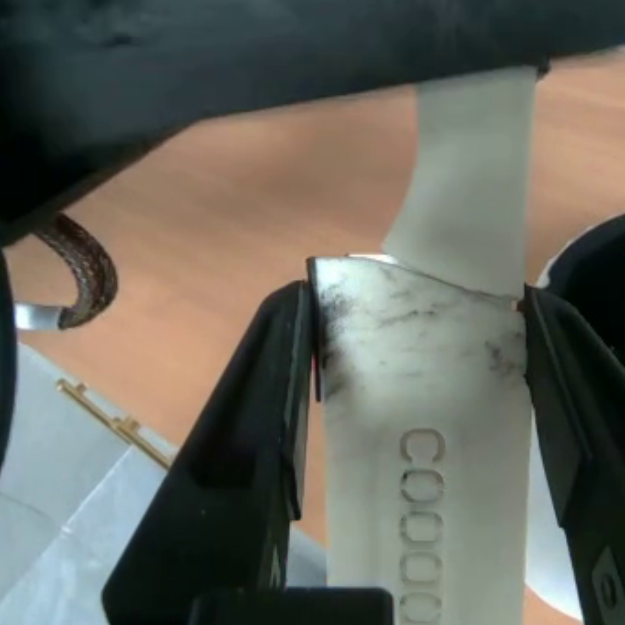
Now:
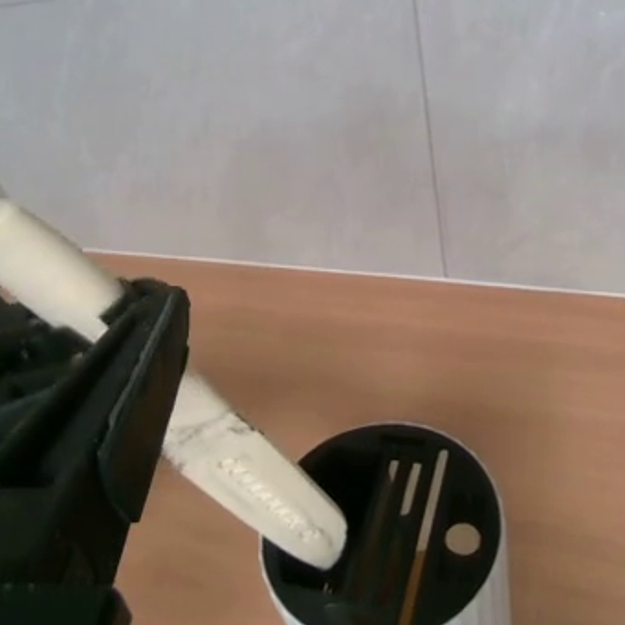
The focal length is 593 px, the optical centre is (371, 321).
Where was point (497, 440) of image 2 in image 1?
out of view
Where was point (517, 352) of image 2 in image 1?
out of view
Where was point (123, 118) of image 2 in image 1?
out of view
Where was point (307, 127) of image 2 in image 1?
out of view
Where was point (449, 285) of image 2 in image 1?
out of view
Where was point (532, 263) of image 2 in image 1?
out of view
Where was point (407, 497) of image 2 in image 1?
out of view
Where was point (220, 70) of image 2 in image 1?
out of view
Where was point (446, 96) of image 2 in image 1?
out of view
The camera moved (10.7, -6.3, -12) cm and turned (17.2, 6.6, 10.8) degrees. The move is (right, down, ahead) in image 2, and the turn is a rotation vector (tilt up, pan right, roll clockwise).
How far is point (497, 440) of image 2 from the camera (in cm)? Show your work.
In image 1: out of view, so can't triangulate
Depth by eye ≈ 63.8 cm
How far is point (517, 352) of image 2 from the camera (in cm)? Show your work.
In image 1: out of view, so can't triangulate
Depth by eye ≈ 73.6 cm
